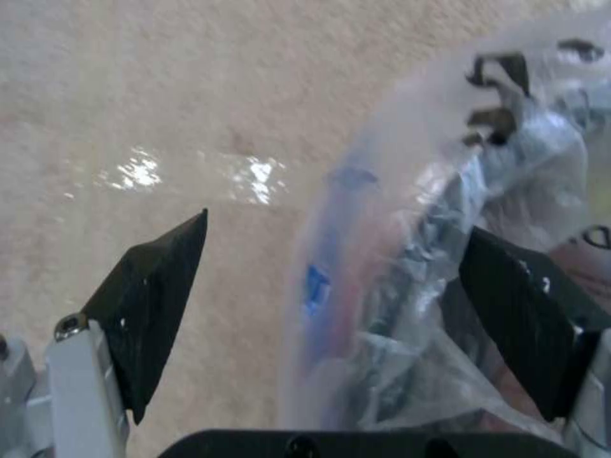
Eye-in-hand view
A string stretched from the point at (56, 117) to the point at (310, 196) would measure 34.0 cm.
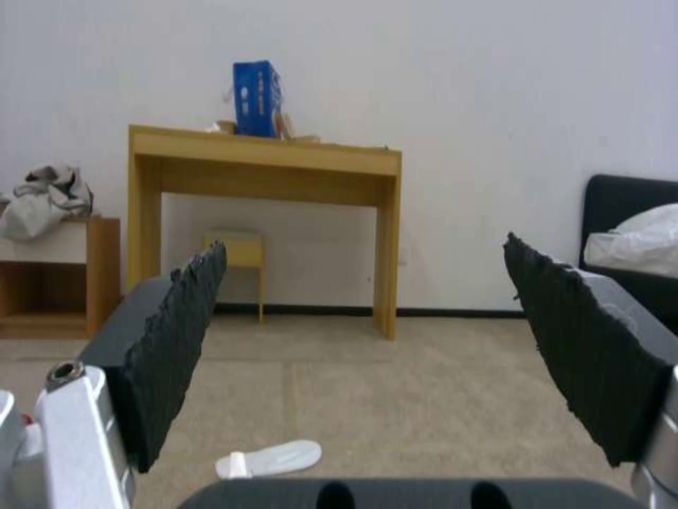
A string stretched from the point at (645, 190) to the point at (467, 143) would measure 137.8 cm.
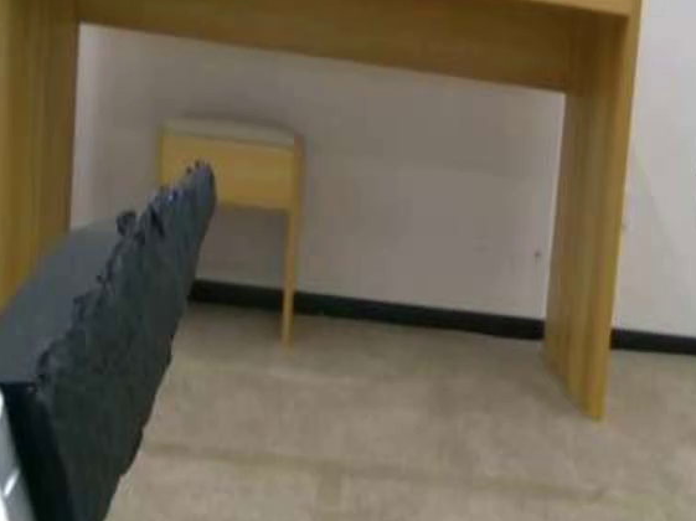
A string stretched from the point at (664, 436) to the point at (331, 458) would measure 74.3 cm.
